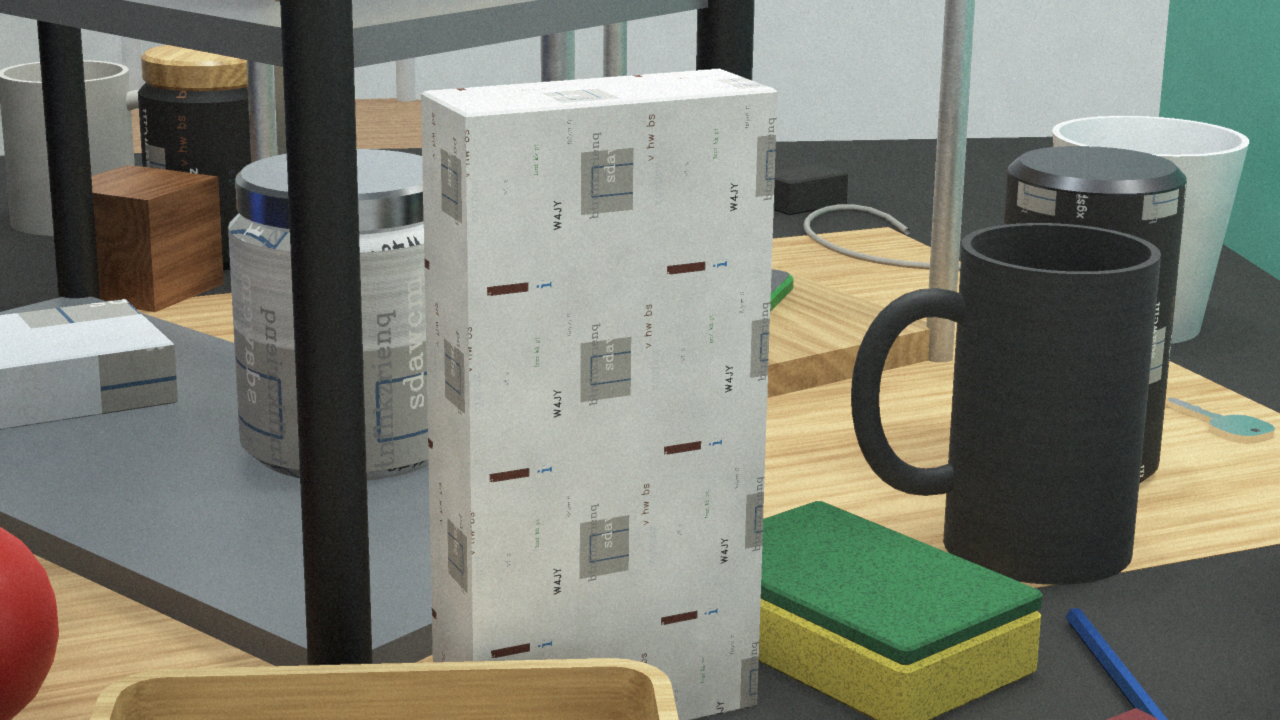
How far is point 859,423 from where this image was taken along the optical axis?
2.353ft

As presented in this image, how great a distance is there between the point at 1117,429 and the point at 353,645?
26.7 centimetres

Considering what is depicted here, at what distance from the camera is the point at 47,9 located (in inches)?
25.34

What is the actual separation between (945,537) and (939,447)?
0.334ft

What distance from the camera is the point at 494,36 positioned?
0.62 meters

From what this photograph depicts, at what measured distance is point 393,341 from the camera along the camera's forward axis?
746 mm

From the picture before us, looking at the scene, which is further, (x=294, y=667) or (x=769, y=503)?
(x=769, y=503)

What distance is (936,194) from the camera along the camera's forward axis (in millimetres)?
920

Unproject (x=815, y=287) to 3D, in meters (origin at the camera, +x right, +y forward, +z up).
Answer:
(0.085, 1.000, 0.035)

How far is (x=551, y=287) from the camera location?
1.815 ft

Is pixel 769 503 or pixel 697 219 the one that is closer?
pixel 697 219

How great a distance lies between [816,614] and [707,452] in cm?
7.0

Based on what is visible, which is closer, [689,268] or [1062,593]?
[689,268]

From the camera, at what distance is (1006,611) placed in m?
0.63

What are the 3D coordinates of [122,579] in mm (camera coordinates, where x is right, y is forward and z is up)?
(-172, 691, -73)

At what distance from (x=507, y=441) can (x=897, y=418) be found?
0.34 m

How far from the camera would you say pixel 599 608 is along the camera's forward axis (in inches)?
23.20

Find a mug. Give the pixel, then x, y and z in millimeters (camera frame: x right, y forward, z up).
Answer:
[1032,399], at (131, 692, -13)
